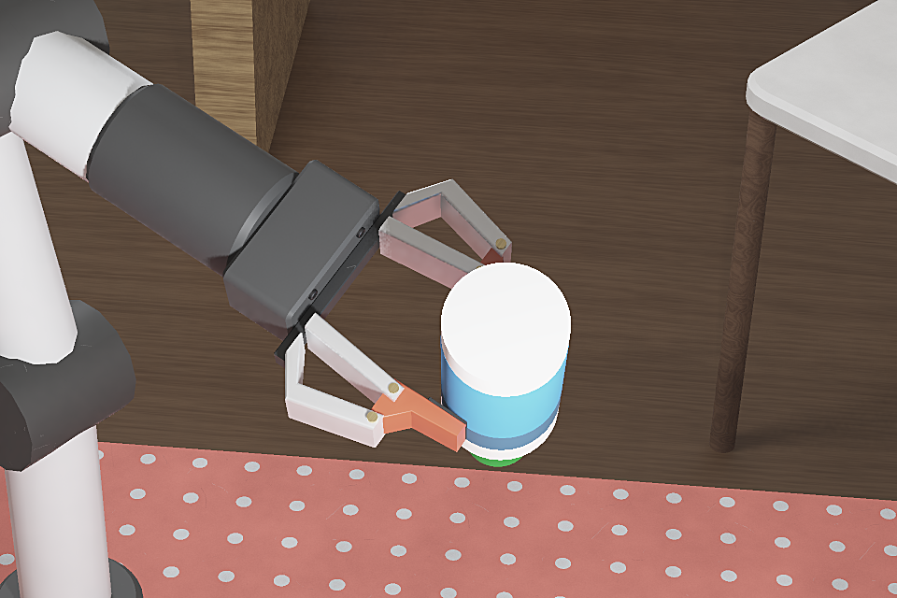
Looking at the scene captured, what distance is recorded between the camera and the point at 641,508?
1.42 metres

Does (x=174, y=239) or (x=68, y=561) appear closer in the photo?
(x=174, y=239)

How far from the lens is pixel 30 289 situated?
3.785 feet

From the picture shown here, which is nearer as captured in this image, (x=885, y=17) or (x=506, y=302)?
(x=506, y=302)

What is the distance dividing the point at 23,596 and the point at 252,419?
1.20 metres

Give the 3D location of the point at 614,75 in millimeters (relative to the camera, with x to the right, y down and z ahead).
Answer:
(226, -306, 3074)

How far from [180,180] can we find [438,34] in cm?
223.5

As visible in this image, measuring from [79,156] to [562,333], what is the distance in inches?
9.16

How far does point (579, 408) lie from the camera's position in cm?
250.0

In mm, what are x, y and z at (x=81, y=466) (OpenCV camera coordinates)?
(-198, 90, 1215)

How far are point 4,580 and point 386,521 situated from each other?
0.792ft

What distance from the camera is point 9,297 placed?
1151 millimetres

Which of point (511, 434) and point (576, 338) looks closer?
point (511, 434)

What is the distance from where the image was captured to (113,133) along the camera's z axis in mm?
949

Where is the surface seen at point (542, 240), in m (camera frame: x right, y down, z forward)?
(0.115, -0.072, 2.757)

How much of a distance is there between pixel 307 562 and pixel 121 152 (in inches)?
19.13

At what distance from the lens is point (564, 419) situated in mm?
2485

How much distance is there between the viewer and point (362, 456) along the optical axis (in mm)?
2427

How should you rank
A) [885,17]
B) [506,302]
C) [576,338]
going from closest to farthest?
[506,302]
[885,17]
[576,338]

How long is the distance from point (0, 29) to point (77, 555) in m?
0.39

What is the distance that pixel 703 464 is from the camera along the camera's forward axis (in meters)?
2.43

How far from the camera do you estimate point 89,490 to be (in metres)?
1.23

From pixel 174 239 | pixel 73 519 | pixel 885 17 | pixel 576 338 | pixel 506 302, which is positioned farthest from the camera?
pixel 576 338
